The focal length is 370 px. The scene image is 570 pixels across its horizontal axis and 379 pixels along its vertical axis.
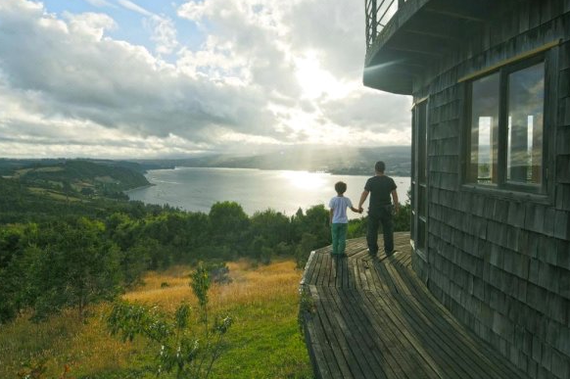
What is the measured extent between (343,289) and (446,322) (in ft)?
5.19

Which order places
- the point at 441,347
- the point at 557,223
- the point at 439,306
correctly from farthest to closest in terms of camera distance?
the point at 439,306 → the point at 441,347 → the point at 557,223

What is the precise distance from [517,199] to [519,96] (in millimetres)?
1043

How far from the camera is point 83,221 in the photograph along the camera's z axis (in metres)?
12.2

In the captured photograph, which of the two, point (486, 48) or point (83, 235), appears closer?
point (486, 48)

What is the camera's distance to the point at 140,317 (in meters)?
3.88

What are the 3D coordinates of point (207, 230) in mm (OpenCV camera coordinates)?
(-10003, 5227, 47705)

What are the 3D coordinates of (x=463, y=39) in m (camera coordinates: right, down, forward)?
(2.34, -1.96, 4.85)

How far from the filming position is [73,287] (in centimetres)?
1150

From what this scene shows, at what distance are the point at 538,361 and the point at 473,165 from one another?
7.54 feet

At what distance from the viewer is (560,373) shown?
3.16m

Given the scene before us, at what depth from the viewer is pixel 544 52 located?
3.34 m

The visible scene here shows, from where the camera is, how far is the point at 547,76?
3.27 meters

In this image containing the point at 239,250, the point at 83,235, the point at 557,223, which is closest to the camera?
the point at 557,223

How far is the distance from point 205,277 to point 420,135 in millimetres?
4522

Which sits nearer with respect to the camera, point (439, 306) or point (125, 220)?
point (439, 306)

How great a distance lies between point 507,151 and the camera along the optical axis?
4.01 meters

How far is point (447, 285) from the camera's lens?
17.3 ft

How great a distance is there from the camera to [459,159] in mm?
4935

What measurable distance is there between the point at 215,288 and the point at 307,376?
9624 millimetres

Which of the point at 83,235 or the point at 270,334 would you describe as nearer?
the point at 270,334

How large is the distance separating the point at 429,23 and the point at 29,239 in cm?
4195

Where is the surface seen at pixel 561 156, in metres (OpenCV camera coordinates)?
(2.29, -0.28, 3.11)
